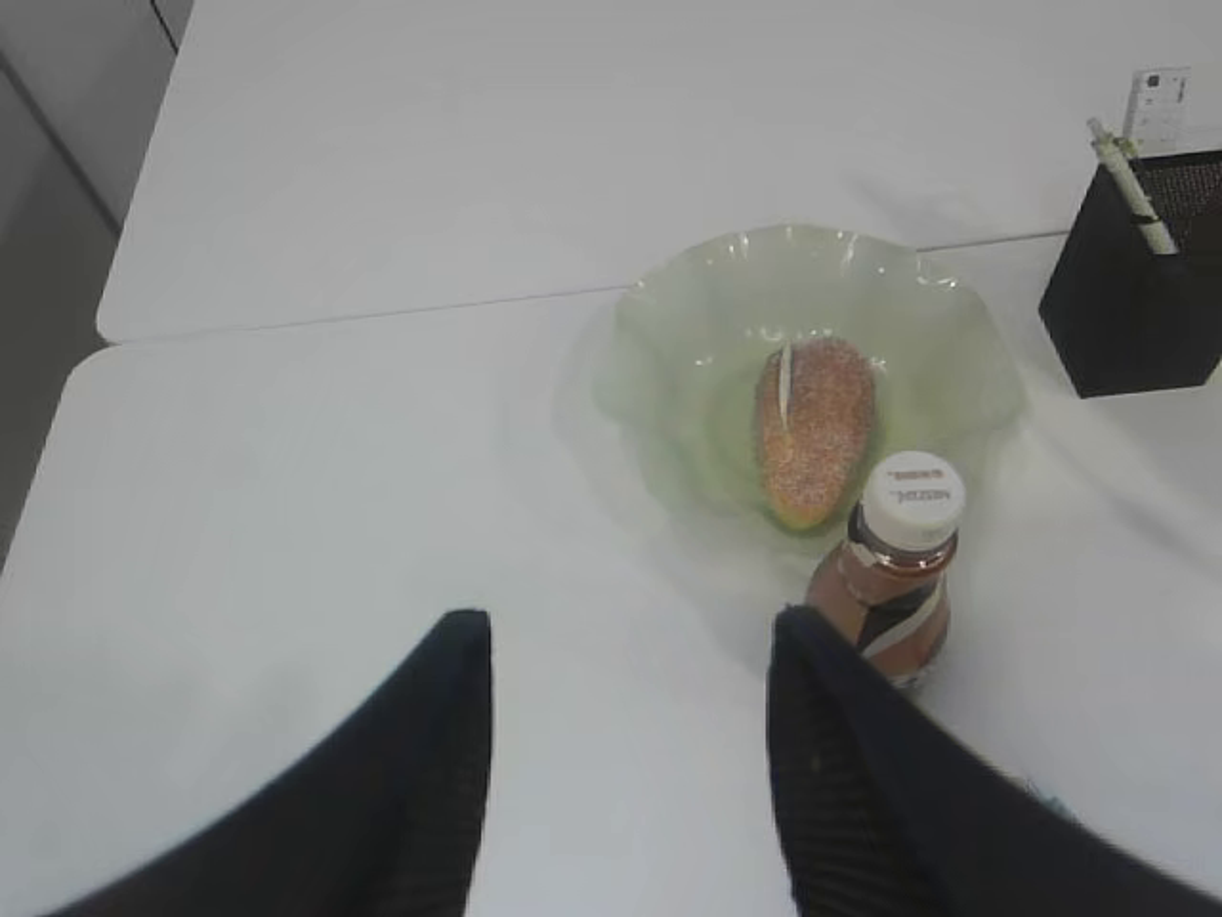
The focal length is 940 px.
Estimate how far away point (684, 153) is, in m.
0.693
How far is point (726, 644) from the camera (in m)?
0.458
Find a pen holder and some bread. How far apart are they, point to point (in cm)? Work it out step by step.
Pen holder: at (1131, 314), depth ≈ 48.2 cm
Bread: at (812, 447), depth ≈ 46.1 cm
Offset in the image plane ≈ 17.9 cm
Depth offset = 48.2 - 46.1 = 2.1 cm
Straight-line distance = √(offset in the image plane² + depth offset²) = √(17.9² + 2.1²) = 18.0 cm
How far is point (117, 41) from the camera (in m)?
1.079
